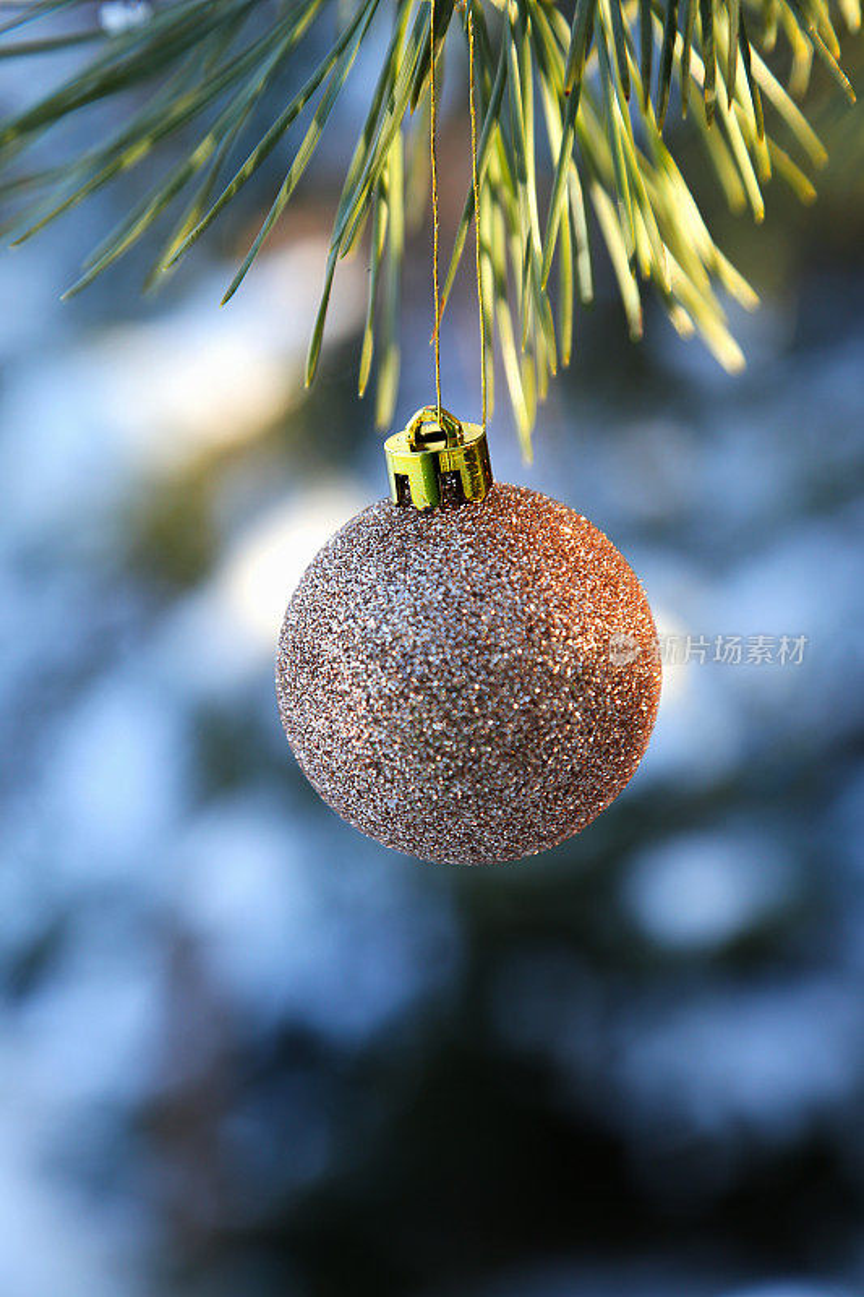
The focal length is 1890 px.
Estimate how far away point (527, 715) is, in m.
0.270
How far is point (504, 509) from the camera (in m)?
0.281
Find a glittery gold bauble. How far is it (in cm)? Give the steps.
Location: (469, 675)
Opposite edges: (281, 701), (657, 649)
Apparent size = √((657 − 281)² + (701 − 649)²) = 380 px
Physical size ≈ 5.5 cm
Distance from the camera = focal length × physical size / apparent size = 1890 × 5.5 / 380 = 27.4 cm
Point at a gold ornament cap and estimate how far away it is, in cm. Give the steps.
Location: (438, 461)
Opposite edges: (388, 462), (488, 459)
Apparent size = √((488 − 388)² + (462 − 459)²) = 100 px
Physical size ≈ 1.5 cm
Distance from the camera = focal length × physical size / apparent size = 1890 × 1.5 / 100 = 28.4 cm
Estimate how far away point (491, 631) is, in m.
0.269
